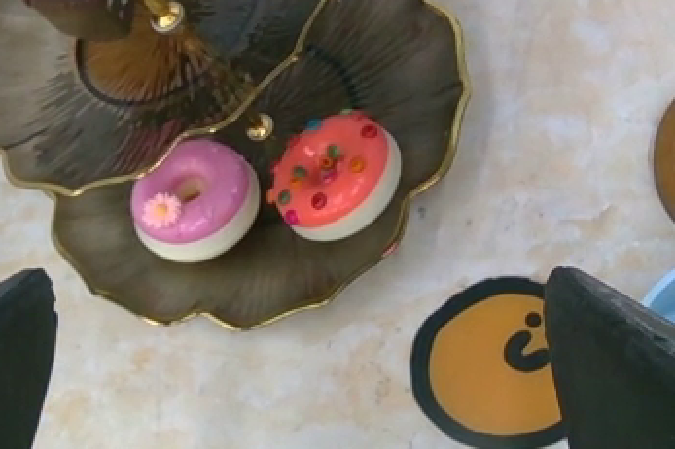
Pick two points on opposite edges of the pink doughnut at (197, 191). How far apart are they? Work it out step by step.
Real size ~ 6.7 cm
Edge pixels: (149, 246), (244, 160)
Size in pixels = sqrt((244 - 149)**2 + (246 - 160)**2) = 128 px
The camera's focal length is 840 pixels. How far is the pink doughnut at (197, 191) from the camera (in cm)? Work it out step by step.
Distance from the camera = focal length * real size / size in pixels = 840 * 6.7 / 128 = 44.0 cm
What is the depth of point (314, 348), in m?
0.428
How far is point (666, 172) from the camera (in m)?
0.407
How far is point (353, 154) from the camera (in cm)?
41.5
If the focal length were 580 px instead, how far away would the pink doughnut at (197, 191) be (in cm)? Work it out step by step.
Distance from the camera = focal length * real size / size in pixels = 580 * 6.7 / 128 = 30.4 cm
